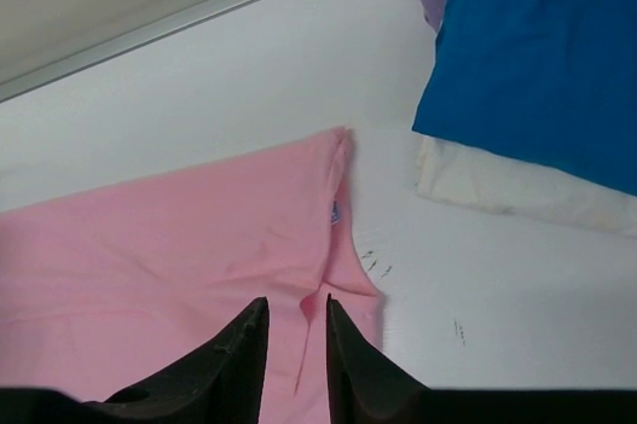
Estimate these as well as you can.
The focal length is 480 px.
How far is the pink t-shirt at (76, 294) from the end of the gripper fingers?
It measures 44.6 centimetres.
